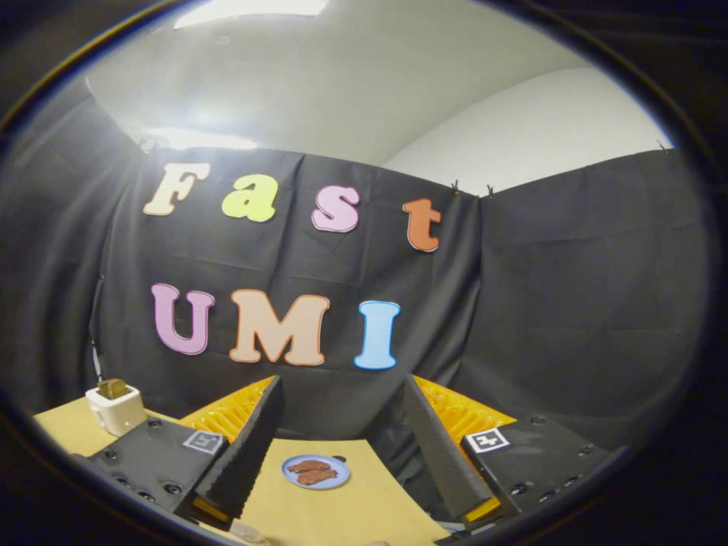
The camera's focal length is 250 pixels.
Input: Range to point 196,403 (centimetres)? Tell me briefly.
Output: Point 196,403 lies at roughly 70.3 cm from the camera.
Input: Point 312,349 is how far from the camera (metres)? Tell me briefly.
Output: Point 312,349 lies at roughly 0.833 m from the camera.
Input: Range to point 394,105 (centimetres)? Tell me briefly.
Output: The estimated depth of point 394,105 from the camera is 169.0 cm.
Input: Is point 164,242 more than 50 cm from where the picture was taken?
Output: Yes
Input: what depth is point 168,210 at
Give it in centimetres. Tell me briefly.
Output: The distance from the camera to point 168,210 is 82.2 cm.
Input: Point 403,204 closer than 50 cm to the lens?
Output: No
